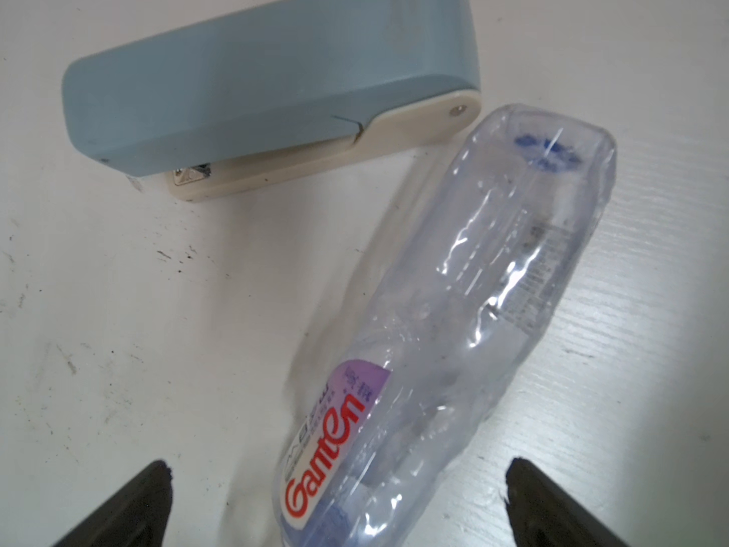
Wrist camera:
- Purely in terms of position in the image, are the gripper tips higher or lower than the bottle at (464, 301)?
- In the image, the gripper tips appear lower than the bottle at (464, 301).
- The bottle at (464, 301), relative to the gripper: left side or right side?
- It's right for the bottle at (464, 301).
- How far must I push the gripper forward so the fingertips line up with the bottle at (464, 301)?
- Approx. 1.3 inches.
